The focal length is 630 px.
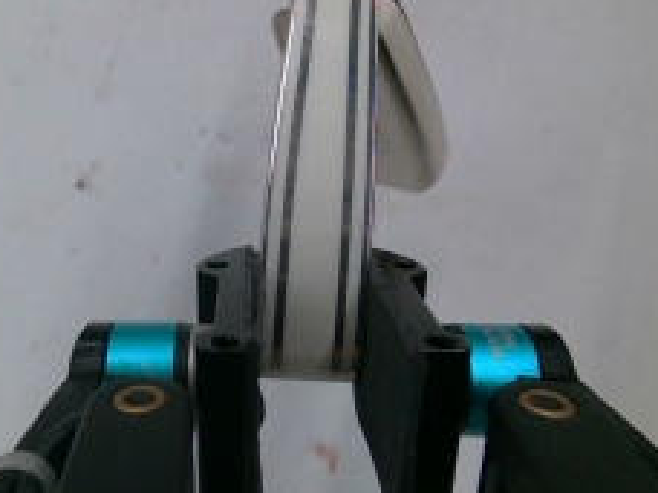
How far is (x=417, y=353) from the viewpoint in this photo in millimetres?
76

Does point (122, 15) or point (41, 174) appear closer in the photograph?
point (41, 174)

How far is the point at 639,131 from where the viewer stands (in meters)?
0.252

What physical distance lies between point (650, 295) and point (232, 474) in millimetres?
195

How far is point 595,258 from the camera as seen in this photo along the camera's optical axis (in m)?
0.234

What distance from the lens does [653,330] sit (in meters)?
0.226

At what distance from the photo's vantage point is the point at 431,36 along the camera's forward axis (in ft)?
0.861

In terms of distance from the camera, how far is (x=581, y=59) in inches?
10.28

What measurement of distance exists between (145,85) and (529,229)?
15.8 centimetres

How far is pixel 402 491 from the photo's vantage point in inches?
3.17

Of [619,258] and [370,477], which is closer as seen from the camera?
[370,477]

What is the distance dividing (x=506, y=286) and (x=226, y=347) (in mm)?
169

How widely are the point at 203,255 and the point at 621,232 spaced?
5.89 inches

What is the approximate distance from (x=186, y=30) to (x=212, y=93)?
3.3 cm

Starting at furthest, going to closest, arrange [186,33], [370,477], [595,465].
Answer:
1. [186,33]
2. [370,477]
3. [595,465]

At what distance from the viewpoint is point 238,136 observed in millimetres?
243

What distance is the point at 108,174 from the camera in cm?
23.5

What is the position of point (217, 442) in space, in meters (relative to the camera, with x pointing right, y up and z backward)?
(-0.014, -0.025, -0.077)

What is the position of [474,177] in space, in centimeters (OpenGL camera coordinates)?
(5.3, 2.5, -24.2)

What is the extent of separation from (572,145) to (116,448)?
226 millimetres

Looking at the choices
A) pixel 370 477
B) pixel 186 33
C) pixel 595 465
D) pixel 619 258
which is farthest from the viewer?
pixel 186 33

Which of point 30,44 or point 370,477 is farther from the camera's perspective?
point 30,44

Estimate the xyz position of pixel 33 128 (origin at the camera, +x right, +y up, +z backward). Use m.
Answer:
(-0.120, 0.048, -0.241)
